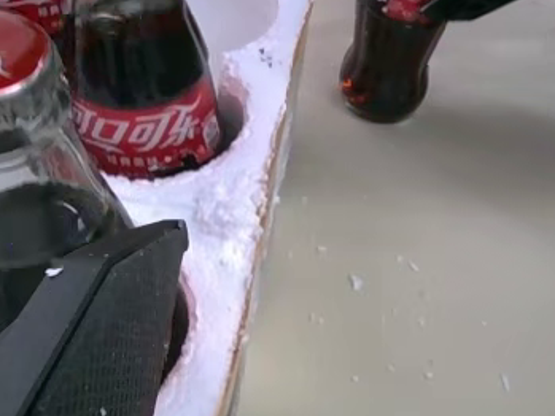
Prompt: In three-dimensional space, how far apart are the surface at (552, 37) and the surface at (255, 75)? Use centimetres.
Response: 31.2 centimetres

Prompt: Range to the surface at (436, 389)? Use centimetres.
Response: 26.4 centimetres

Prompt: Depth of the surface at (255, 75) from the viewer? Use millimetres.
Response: 247 millimetres

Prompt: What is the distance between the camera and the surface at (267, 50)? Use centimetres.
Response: 25.9 centimetres

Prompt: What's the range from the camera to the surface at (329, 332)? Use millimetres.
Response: 280 millimetres

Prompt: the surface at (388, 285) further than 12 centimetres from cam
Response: yep

